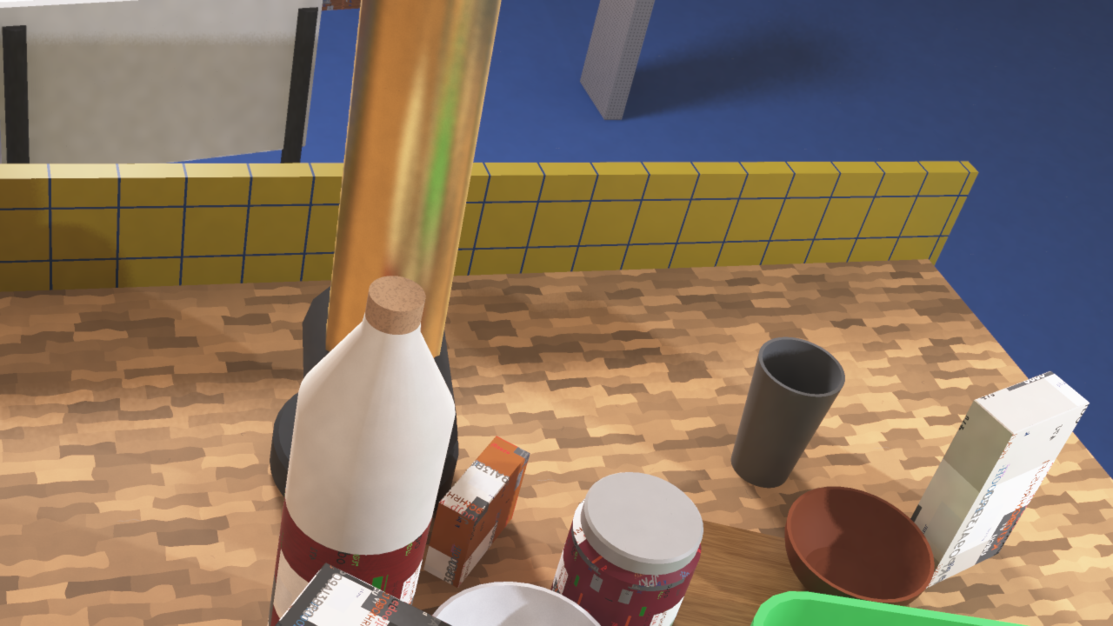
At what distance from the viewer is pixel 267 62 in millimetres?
1884

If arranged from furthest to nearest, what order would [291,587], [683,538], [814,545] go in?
[814,545] > [683,538] > [291,587]

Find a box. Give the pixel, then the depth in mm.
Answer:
(995, 470), 1006 mm

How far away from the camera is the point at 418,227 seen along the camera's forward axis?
872 mm

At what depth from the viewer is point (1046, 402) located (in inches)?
40.11

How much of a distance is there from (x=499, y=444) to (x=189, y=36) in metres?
1.01

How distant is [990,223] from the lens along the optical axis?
3.49 meters

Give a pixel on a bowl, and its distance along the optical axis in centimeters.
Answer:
(856, 547), 108.9 centimeters

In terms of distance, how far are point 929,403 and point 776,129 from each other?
2.44 m

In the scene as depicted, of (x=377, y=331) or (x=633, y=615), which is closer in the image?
(x=377, y=331)

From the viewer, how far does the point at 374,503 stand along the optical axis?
762 mm

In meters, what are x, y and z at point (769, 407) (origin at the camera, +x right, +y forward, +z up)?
(0.167, 1.080, -0.074)

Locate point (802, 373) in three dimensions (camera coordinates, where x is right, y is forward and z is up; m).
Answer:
(0.200, 1.127, -0.049)

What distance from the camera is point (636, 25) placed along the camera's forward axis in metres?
3.32

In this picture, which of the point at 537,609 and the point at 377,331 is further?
the point at 537,609

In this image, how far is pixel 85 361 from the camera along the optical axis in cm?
108.2

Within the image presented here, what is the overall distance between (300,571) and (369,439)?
0.12 meters

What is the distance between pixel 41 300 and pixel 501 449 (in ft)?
1.36

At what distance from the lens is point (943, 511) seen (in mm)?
1049
